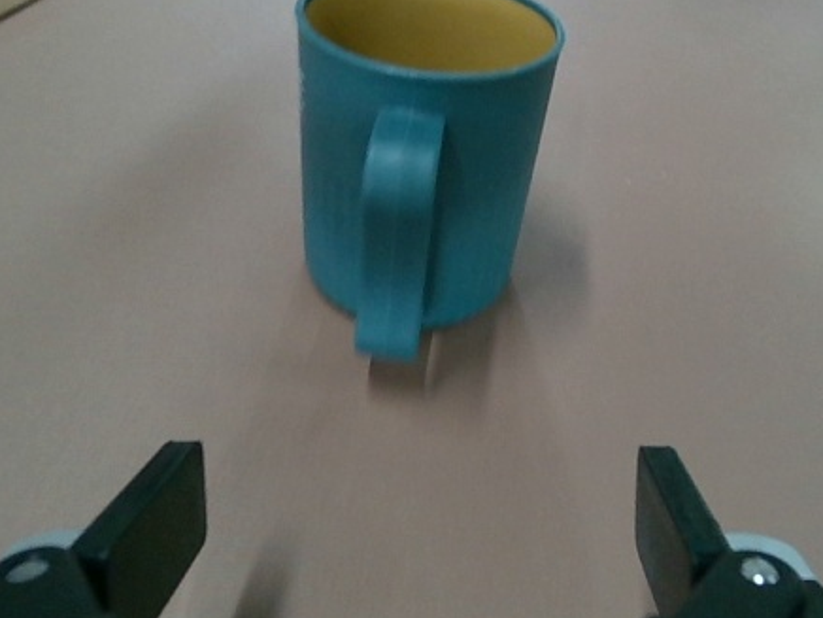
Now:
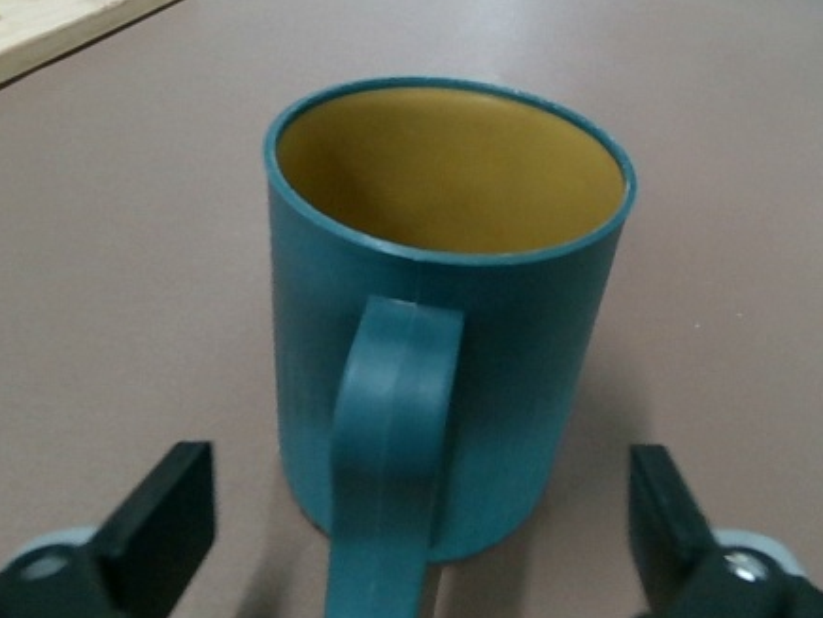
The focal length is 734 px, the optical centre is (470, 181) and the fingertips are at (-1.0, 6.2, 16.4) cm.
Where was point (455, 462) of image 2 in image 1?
[441, 236]
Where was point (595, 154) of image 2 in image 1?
[536, 21]
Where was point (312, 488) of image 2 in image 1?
[336, 275]
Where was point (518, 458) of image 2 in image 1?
[485, 243]
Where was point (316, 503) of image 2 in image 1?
[340, 286]
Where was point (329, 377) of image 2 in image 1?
[349, 180]
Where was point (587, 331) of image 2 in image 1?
[534, 147]
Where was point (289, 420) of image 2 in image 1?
[315, 229]
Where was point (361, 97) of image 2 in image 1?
out of view
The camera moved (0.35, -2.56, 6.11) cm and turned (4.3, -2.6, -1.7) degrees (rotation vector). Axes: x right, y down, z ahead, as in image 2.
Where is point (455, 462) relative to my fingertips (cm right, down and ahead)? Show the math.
Same point in image 1: (441, 236)
Lens distortion: small
With the camera's turn undone = (441, 236) rotated by (-4.3, 2.6, 1.7) degrees = (472, 291)
Disparity in y = 291 - 462 = -171 px
Pixels from centre = 291 - 181 = 110 px
Depth = (focal length * move down - pixels from centre * move ahead) / disparity = (734 * (-2.56) - 110 * 6.11) / (-171) = (-1879.04 - 672.1) / (-171) = -2551.14 / (-171) = 14.9 cm
Right of the camera = (x - centre x) * depth / focal length = (455 - 470) * 14.9 / 734 = -0.3 cm
Down from the camera = (y - centre y) * depth / focal length = (462 - 181) * 14.9 / 734 = 5.7 cm
Offset = (right, down, depth) - fingertips = (-0.3, 5.7, 14.9) - (-1.0, 6.2, 16.4) = (0.7, -0.5, -1.5) cm
Between the fingers? yes
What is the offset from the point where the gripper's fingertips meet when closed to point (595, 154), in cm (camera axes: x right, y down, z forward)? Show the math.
Same point in image 1: (536, 21)
Lens distortion: small
With the camera's turn undone = (536, 21) rotated by (-4.3, 2.6, 1.7) degrees = (573, 80)
Disparity in y = 80 - 154 = -74 px
Pixels from centre = 80 - 181 = -101 px
Depth = (focal length * move down - pixels from centre * move ahead) / disparity = (734 * (-2.56) - (-101) * 6.11) / (-74) = (-1879.04 - (-617.11)) / (-74) = -1261.93 / (-74) = 17.1 cm
Right of the camera = (x - centre x) * depth / focal length = (595 - 470) * 17.1 / 734 = 2.9 cm
Down from the camera = (y - centre y) * depth / focal length = (154 - 181) * 17.1 / 734 = -0.6 cm
Offset = (right, down, depth) - fingertips = (2.9, -0.6, 17.1) - (-1.0, 6.2, 16.4) = (3.9, -6.8, 0.7) cm
Between the fingers? no
